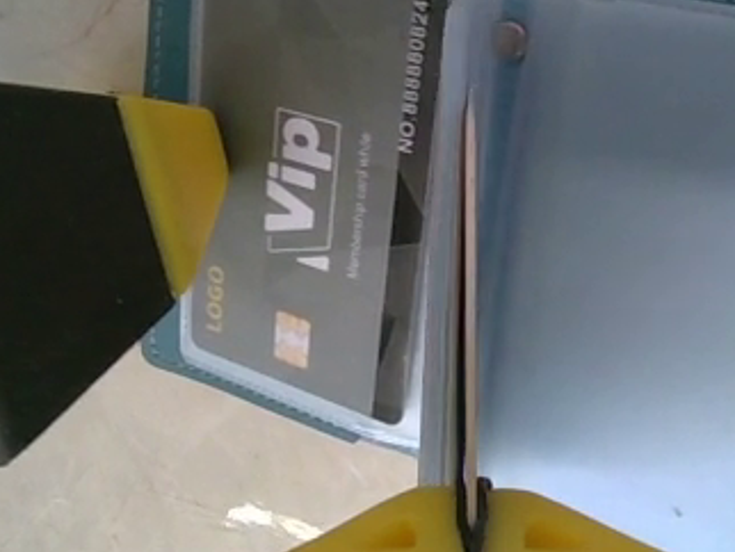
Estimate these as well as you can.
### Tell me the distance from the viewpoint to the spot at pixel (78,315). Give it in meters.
About 0.144 meters

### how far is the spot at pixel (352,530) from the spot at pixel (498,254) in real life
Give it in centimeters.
About 8.2 centimeters

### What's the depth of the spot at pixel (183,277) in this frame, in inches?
About 6.3 inches

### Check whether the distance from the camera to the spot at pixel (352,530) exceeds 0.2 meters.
No

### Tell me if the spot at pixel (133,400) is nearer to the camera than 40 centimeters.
Yes

